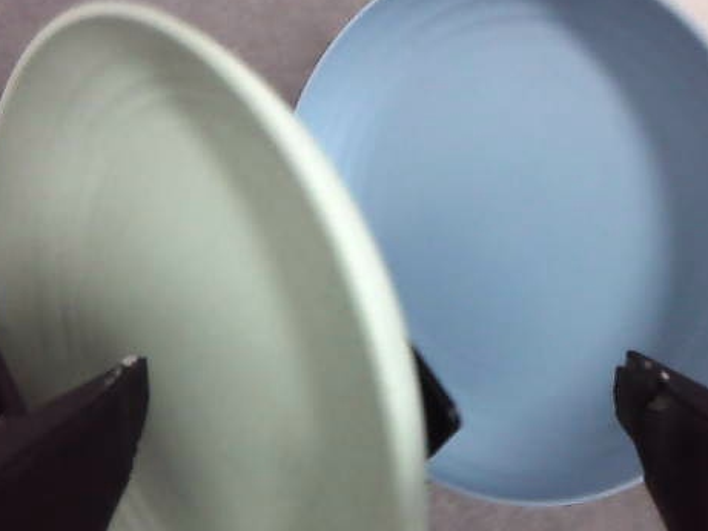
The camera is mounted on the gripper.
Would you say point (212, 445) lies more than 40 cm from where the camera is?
nope
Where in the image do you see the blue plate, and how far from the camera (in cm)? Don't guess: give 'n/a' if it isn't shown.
(561, 204), 25.9 cm
